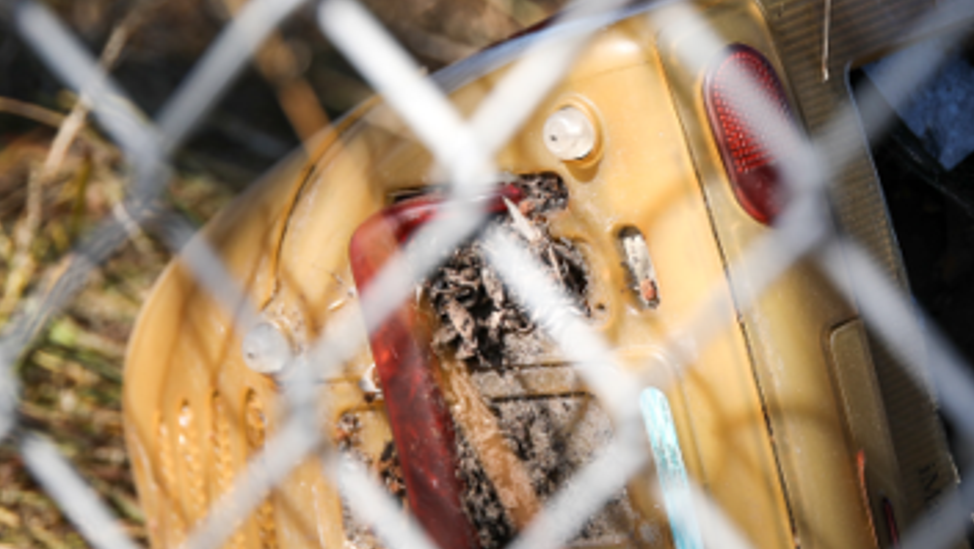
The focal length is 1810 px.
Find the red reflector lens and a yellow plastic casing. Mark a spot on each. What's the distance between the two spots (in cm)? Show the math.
Red reflector lens: at (751, 128), depth: about 59.3 cm
Yellow plastic casing: at (696, 351), depth: about 58.4 cm
Difference in the image plane: about 7.5 cm
Depth difference = 59.3 - 58.4 = 0.9 cm
Total distance = sqrt(difference in the image plane^2 + depth difference^2) = sqrt(7.5^2 + 0.9^2) = 7.6 cm
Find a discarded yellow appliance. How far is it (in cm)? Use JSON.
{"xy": [704, 398], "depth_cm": 58.5}
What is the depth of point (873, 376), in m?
0.603
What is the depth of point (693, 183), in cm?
58.4
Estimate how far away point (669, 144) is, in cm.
58.8
